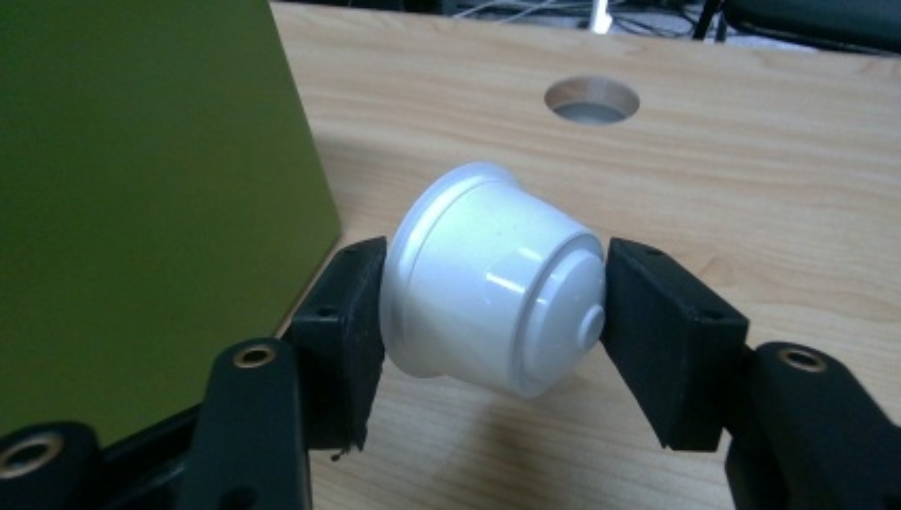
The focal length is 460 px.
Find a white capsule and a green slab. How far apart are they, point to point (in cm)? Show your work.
White capsule: pixel (494, 281), depth ~ 8.2 cm
Green slab: pixel (139, 202), depth ~ 10.1 cm
Offset in the image plane ~ 7.8 cm
Depth offset = 10.1 - 8.2 = 1.9 cm
Straight-line distance = sqrt(offset in the image plane**2 + depth offset**2) = sqrt(7.8**2 + 1.9**2) = 8.0 cm
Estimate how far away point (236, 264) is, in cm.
13.6
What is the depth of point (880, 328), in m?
0.149
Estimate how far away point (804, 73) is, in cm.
25.6
